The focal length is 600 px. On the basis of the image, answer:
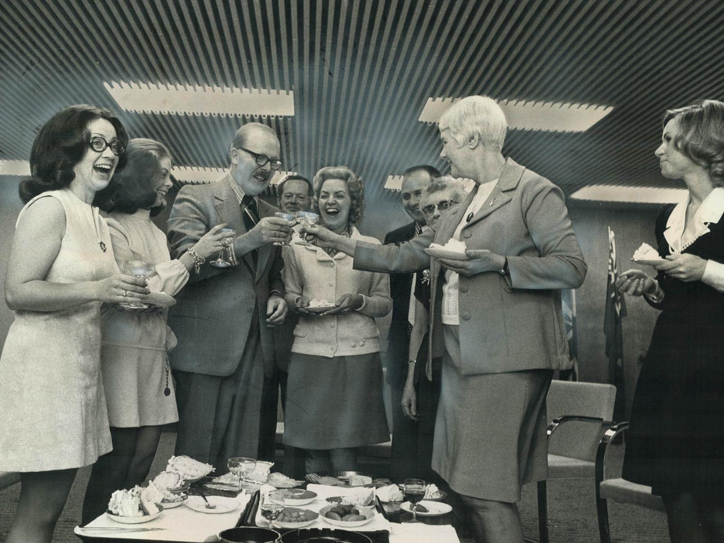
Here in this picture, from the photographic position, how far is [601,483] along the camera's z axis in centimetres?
301

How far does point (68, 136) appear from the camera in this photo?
2241mm

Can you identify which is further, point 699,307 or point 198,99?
point 198,99

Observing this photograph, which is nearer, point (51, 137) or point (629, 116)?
point (51, 137)

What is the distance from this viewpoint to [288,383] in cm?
306

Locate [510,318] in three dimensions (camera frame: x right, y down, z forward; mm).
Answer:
(560, 177, 2256)

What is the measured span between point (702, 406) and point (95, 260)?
2214 millimetres

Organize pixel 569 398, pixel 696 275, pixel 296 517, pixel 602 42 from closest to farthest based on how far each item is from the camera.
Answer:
pixel 296 517 < pixel 696 275 < pixel 602 42 < pixel 569 398

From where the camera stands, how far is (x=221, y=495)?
191 cm

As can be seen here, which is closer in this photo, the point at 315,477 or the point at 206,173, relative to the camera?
the point at 315,477

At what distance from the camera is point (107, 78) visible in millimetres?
3136

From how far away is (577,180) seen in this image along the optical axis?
313cm

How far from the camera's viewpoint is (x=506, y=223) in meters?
2.33

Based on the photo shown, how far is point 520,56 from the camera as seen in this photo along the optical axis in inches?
122

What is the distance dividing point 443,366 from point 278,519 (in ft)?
3.55

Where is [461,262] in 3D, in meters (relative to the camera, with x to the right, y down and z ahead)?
(0.36, -0.03, 2.19)

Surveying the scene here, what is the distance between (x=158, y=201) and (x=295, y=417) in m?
1.26

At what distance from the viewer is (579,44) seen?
299 centimetres

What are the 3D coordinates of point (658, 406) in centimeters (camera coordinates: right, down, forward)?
(108, 49, 218)

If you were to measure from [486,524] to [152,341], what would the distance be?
1.54m

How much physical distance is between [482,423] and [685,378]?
740mm

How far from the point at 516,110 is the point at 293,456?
7.13 feet

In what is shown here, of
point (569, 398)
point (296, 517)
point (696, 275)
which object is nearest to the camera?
point (296, 517)
